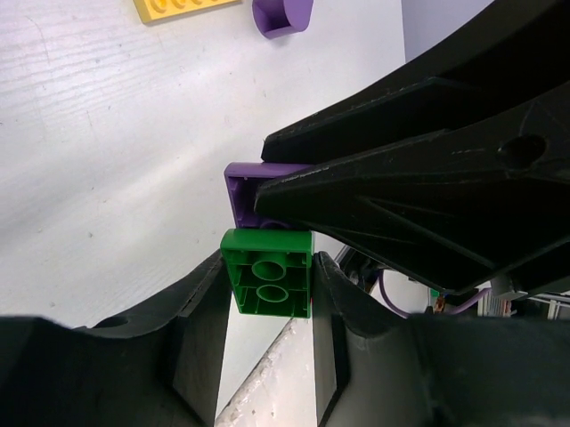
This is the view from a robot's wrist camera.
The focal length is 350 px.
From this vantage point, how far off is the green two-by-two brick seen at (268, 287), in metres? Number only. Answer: 0.144
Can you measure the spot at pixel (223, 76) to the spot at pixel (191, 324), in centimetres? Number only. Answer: 21.9
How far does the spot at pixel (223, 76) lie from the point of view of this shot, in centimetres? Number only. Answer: 25.7
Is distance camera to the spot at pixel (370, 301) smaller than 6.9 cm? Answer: no
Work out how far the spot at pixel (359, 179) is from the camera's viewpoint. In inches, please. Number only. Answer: 3.9
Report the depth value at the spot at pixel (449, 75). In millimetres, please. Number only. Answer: 98
